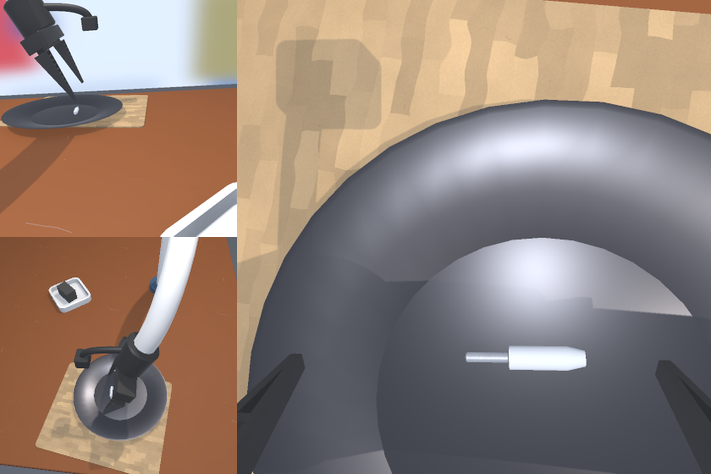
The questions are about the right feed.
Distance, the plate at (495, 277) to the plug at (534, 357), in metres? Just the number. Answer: 0.036
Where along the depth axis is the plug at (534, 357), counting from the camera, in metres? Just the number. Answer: 0.151
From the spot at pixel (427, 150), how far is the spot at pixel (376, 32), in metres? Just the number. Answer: 0.068
